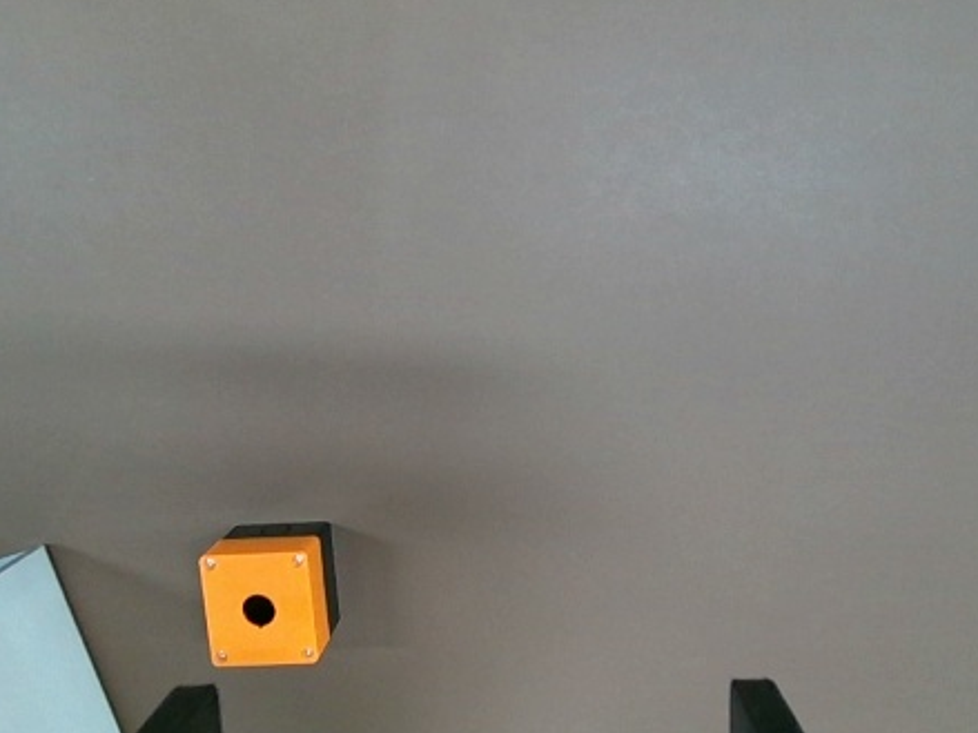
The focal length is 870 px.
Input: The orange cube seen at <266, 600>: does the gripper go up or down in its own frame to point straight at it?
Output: down
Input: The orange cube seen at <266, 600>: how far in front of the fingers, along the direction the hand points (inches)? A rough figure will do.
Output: 16 in
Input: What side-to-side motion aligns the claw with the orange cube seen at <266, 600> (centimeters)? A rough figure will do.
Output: 16 cm left
